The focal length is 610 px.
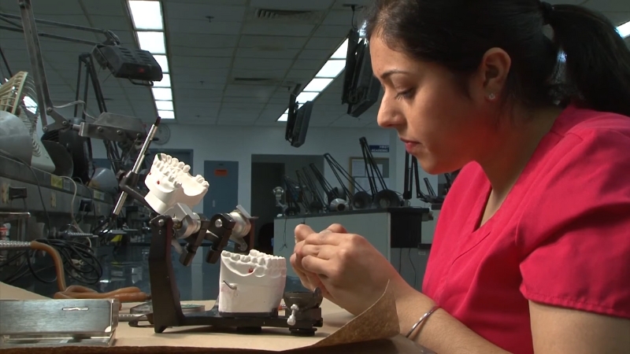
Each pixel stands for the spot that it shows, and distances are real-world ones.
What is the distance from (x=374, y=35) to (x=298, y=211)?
8.50 metres

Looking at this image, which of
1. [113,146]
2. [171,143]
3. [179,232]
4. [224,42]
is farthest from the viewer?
[171,143]

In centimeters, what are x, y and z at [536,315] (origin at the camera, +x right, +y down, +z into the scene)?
(20, 13, 55)

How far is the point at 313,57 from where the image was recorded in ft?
23.9

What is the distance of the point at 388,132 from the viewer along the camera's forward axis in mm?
12070

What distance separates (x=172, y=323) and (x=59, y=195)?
6.40 ft

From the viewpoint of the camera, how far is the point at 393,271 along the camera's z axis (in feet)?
2.18

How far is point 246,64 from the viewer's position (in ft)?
25.1

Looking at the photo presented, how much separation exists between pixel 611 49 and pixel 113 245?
131 inches

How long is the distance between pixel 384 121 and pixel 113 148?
109 inches

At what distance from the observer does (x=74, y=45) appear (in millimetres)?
6762

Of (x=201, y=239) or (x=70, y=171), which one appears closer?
(x=201, y=239)

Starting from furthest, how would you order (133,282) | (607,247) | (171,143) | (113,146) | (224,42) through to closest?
(171,143)
(224,42)
(113,146)
(133,282)
(607,247)

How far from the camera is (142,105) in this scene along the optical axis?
1009 centimetres

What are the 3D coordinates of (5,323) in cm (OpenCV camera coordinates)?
(-22, 11, 43)

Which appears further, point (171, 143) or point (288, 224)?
point (171, 143)

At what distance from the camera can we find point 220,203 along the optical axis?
12.5 meters

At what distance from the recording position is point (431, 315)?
0.62 metres

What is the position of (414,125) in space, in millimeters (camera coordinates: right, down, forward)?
(114, -59, 690)

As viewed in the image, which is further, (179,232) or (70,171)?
(70,171)

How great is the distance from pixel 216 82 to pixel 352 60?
11.6ft

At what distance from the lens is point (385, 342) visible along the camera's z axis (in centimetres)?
52

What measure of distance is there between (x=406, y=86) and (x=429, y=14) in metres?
0.08
